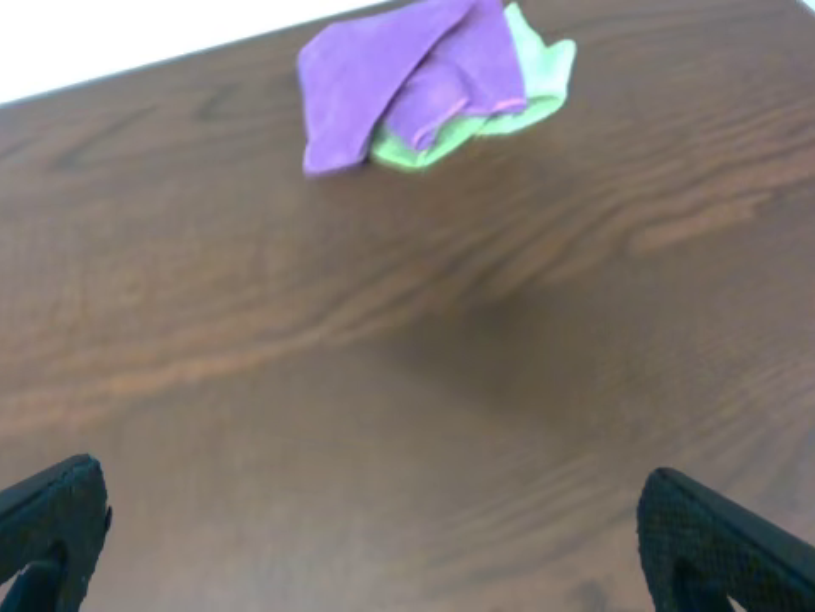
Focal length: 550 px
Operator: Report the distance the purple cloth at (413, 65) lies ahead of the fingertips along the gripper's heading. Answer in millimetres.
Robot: roughly 382 mm
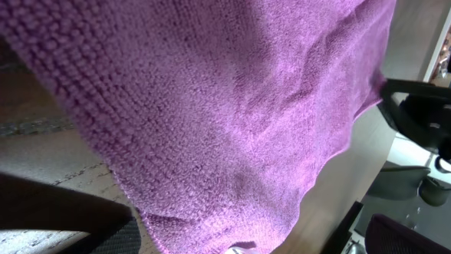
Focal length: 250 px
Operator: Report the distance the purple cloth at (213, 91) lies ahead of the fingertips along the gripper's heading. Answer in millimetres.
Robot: roughly 22 mm
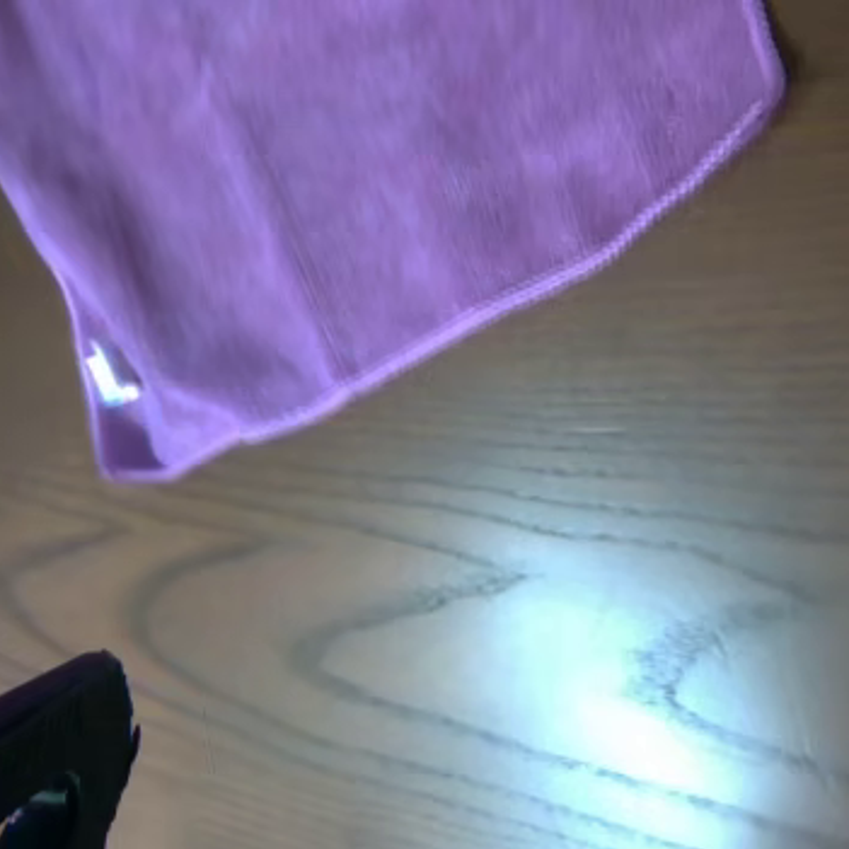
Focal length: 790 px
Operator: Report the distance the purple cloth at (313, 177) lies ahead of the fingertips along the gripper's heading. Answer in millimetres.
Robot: roughly 206 mm
